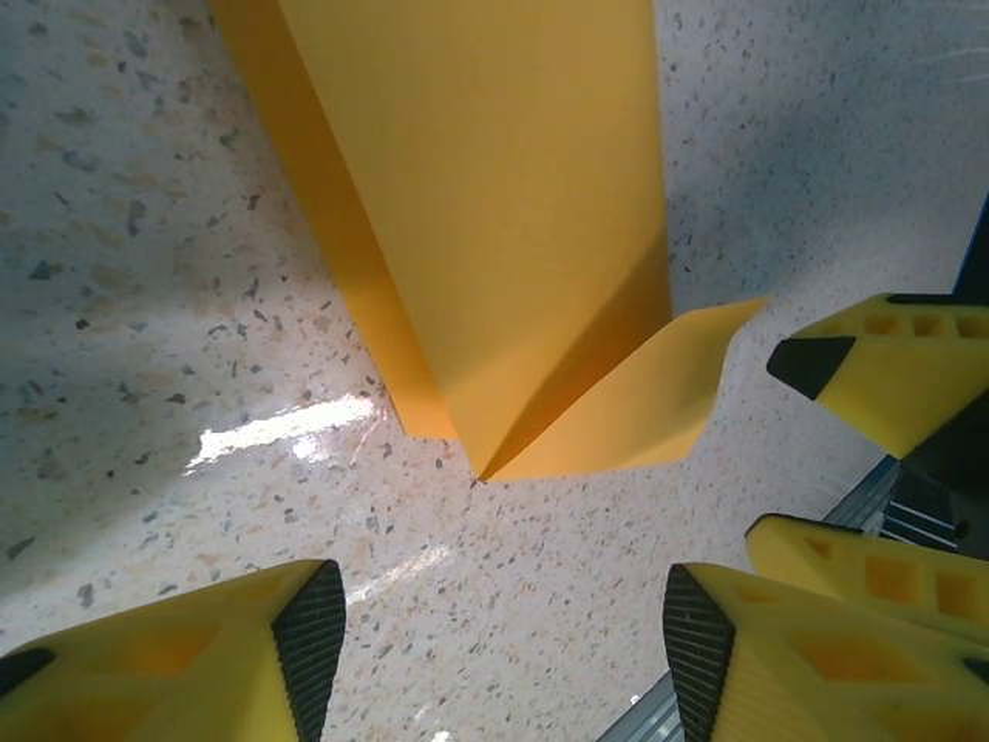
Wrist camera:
what's the forward distance to the paper at (495,217) from the fingertips along the gripper's axis
[A] 24 millimeters
[B] 49 millimeters
B
How much up-down offset separates the paper at (495,217) from the TCP's approach line in the tool frame?
[A] down by 46 millimeters
[B] up by 46 millimeters
B
Please report the left/right offset of the paper at (495,217) from the gripper.
left by 2 millimeters
